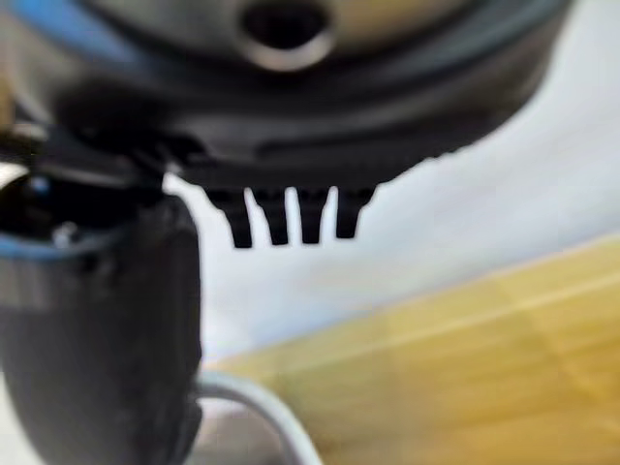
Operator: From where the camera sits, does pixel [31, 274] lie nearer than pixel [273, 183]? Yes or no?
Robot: Yes.
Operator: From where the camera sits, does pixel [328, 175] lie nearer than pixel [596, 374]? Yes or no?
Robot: Yes.
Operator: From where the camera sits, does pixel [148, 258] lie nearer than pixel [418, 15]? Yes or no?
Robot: No.
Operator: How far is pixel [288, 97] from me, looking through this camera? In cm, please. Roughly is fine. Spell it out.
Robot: Five centimetres.
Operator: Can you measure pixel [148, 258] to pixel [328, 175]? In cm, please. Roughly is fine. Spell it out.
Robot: Four centimetres.
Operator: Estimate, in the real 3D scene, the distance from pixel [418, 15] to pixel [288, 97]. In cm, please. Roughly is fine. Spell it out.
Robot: Two centimetres.
